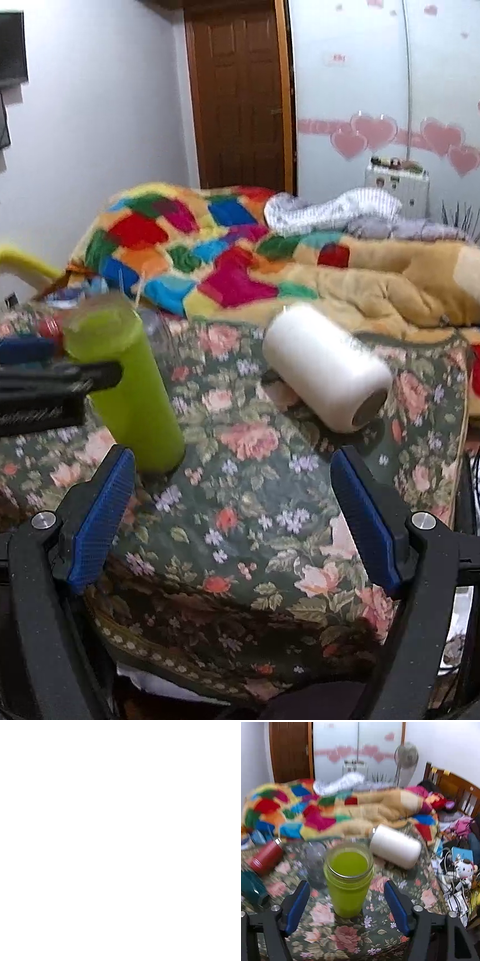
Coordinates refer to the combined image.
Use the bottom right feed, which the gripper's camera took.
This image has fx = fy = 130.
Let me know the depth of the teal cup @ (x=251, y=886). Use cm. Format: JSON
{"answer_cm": 22.9}
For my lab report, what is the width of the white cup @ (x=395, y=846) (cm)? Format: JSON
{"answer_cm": 8.4}
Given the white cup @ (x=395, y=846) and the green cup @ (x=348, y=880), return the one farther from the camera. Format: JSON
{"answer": "white cup"}
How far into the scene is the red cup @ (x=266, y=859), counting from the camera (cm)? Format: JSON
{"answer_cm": 30.5}
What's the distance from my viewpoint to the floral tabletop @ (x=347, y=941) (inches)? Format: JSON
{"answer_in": 8.5}
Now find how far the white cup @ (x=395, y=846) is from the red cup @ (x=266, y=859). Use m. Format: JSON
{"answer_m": 0.344}
